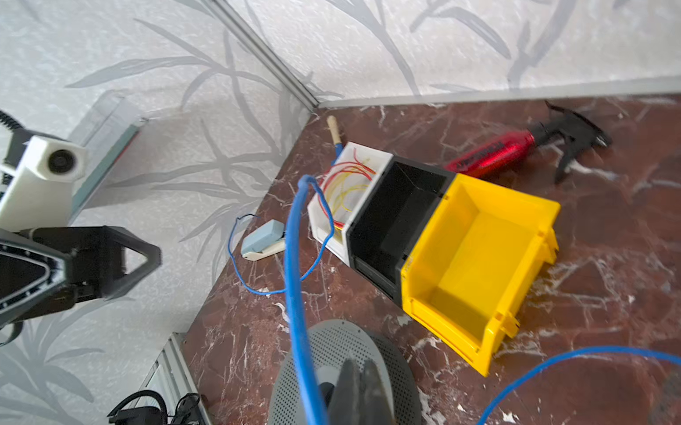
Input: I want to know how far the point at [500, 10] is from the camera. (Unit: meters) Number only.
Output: 0.397
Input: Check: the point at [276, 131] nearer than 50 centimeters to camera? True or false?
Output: false
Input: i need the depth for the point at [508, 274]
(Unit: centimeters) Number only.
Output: 35.8
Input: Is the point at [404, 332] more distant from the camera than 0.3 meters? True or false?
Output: true
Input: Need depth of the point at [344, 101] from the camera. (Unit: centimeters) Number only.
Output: 82.1
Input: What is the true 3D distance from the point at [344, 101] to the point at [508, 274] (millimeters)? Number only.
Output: 621
